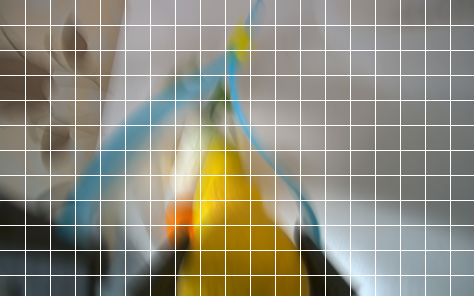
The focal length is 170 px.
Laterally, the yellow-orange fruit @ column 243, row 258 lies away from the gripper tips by 1 mm to the right.
